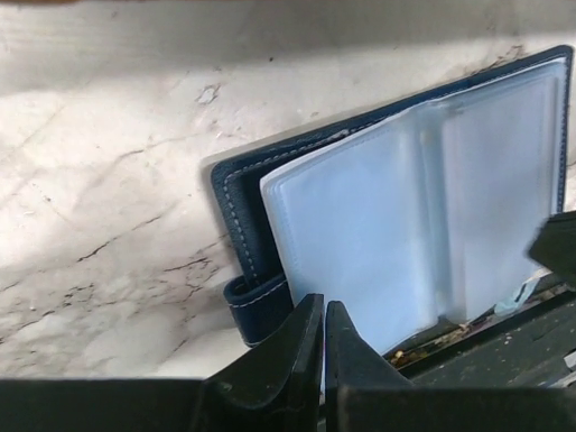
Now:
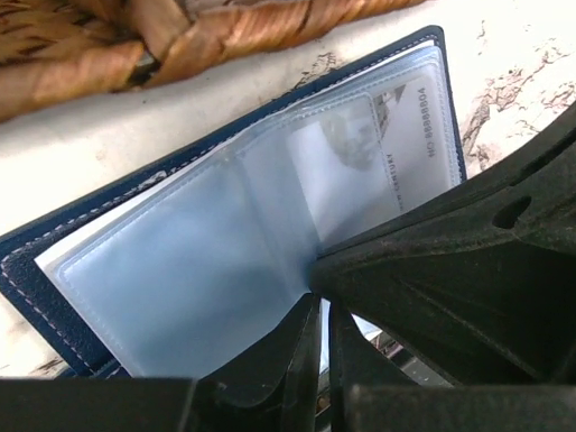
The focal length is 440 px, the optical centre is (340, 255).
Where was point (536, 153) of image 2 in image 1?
moved
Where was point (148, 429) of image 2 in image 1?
on the gripper
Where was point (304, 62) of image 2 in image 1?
[501, 48]
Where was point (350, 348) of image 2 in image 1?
on the gripper
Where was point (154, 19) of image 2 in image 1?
out of view
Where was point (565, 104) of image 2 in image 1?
out of view
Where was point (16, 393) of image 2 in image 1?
on the gripper
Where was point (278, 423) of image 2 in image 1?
on the gripper
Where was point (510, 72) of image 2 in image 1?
out of view
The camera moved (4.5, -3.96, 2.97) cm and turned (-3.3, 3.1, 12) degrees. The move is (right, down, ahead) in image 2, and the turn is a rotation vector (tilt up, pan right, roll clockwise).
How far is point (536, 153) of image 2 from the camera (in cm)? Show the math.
Same point in image 1: it moved, so can't triangulate
Estimated depth ≈ 10.2 cm
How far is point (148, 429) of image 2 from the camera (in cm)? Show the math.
Same point in image 1: it moves with the camera, so can't triangulate
Estimated depth ≈ 3.1 cm
